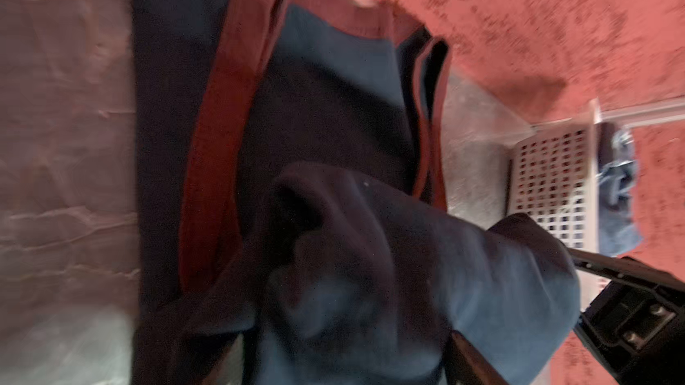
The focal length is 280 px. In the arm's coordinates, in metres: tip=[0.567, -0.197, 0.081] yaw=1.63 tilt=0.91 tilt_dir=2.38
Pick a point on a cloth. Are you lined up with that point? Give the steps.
Cloth: pixel (621, 238)
Where the gripper would land if it went straight down: (342, 350)
Error right in the image ~ 0.412 m
Error up in the image ~ 0.022 m
Image right, in the arm's axes = (cos(yaw), sin(yaw)) = (cos(1.63), sin(1.63)) = (-0.059, 0.998)
Image up, in the arm's axes = (-sin(yaw), cos(yaw)) = (-0.998, -0.059)
Move = error right * image right + error up * image up = 0.412 * (-0.059, 0.998) + 0.022 * (-0.998, -0.059) = (-0.046, 0.410) m
New position = tip + move = (0.567, -0.197) + (-0.046, 0.410) = (0.521, 0.213) m
Length of the move = sqrt((-0.046)**2 + 0.410**2) = 0.413 m
Lined up (within 0.02 m)? 0.413 >= 0.02, so no
